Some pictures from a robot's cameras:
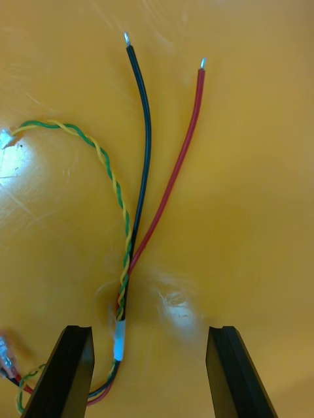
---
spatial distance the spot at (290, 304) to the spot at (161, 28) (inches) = 4.5
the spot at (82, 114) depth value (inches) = 3.2
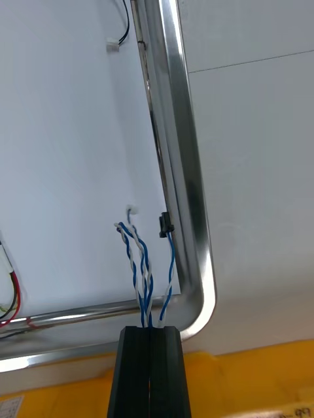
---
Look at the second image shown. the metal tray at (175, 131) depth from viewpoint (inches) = 6.4
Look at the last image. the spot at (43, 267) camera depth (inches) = 8.2
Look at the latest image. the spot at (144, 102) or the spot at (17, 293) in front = spot at (144, 102)
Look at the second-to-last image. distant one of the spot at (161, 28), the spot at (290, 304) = spot at (290, 304)
